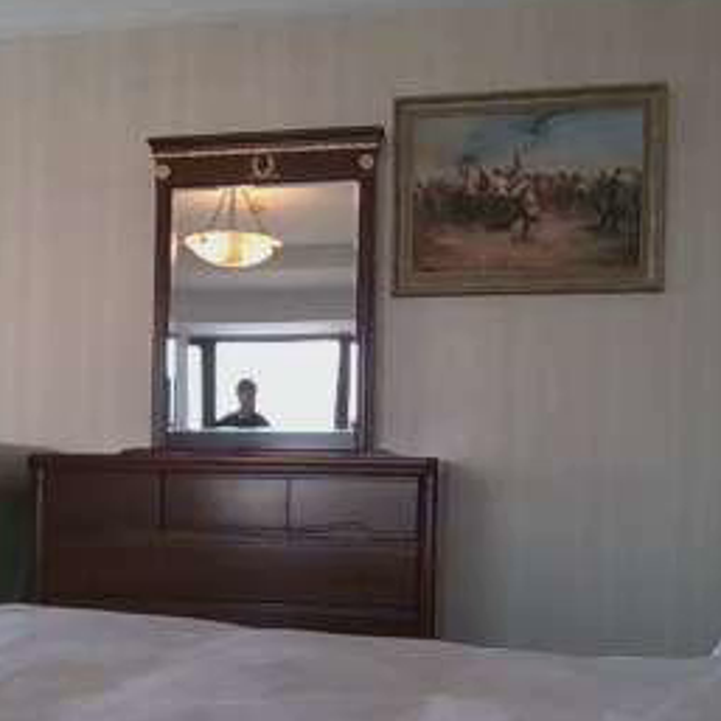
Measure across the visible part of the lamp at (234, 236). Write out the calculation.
Actual size ≈ 22.5 cm
Endpoints: (208, 263), (259, 211)
Size in pixels = √((259 - 208)² + (263 - 211)²) = 73 px
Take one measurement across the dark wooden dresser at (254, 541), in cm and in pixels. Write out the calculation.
Actual size ≈ 111.2 cm
Endpoints: (38, 537), (434, 546)
Size in pixels = √((434 - 38)² + (546 - 537)²) = 396 px
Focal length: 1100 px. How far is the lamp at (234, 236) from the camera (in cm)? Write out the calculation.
Distance from the camera = focal length × actual size / size in pixels = 1100 × 22.5 / 73 = 339.0 cm
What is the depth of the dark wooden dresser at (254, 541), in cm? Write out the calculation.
Distance from the camera = focal length × actual size / size in pixels = 1100 × 111.2 / 396 = 308.9 cm
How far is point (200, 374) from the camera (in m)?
3.464
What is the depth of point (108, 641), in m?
1.268
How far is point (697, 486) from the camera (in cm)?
319.1
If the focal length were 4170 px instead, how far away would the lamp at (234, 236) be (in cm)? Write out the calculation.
Distance from the camera = focal length × actual size / size in pixels = 4170 × 22.5 / 73 = 1285.3 cm
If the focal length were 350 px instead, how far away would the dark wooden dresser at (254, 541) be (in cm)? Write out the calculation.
Distance from the camera = focal length × actual size / size in pixels = 350 × 111.2 / 396 = 98.3 cm
